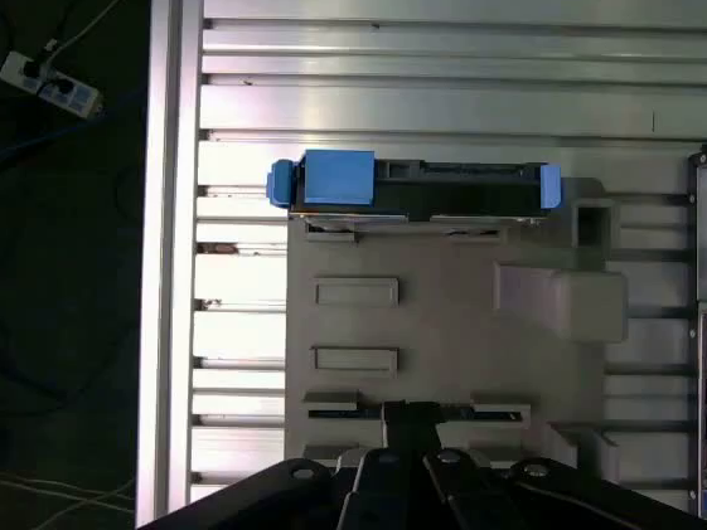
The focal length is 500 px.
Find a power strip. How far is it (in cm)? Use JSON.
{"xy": [83, 101], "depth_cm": 114.6}
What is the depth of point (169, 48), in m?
0.349
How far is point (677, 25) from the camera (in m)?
0.351
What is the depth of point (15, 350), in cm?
113.9
